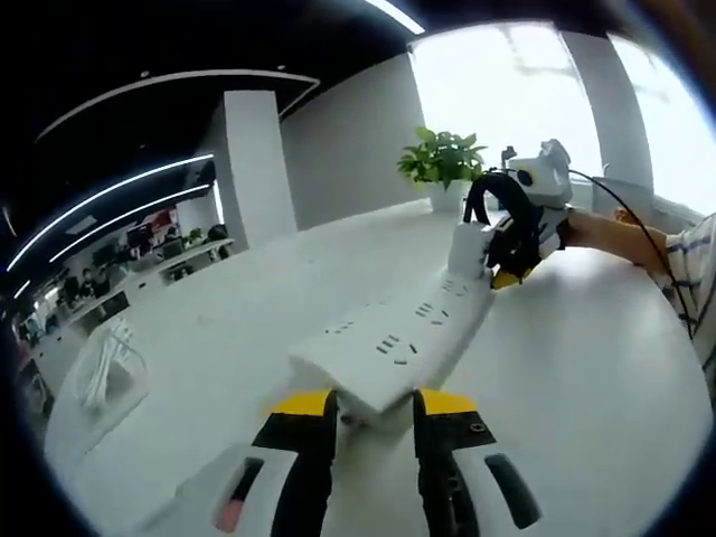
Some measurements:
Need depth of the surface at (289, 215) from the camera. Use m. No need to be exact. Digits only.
2.7

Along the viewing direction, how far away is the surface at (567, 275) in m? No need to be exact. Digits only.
0.2

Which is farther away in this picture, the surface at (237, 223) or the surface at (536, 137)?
surface at (237, 223)

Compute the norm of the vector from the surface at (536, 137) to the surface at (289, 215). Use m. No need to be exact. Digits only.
2.8

